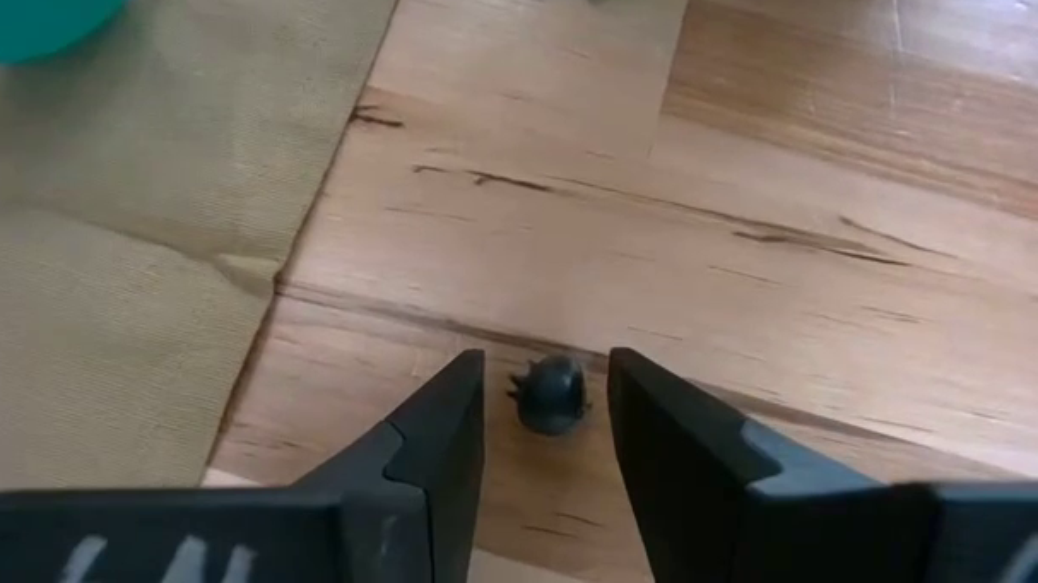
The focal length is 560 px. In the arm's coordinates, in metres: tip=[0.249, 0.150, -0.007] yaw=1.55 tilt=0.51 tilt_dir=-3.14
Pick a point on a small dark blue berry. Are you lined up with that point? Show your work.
Small dark blue berry: at (549, 394)
Where the gripper would land: (554, 370)
Error right in the picture ≈ -0.001 m
Error up in the picture ≈ -0.005 m
Picture right, in the arm's axes = (cos(yaw), sin(yaw)) = (cos(1.55), sin(1.55)) = (0.021, 1.000)
Picture up, in the arm's axes = (-sin(yaw), cos(yaw)) = (-1.000, 0.021)
Move = error right × picture right + error up × picture up = -0.001 × (0.021, 1.000) + (-0.005) × (-1.000, 0.021) = (0.005, -0.001) m
New position = tip + move = (0.249, 0.150) + (0.005, -0.001) = (0.254, 0.149) m
Length of the move = √(0.005² + (-0.001)²) = 0.005 m
Lined up (within 0.02 m)? 0.005 < 0.02, so yes
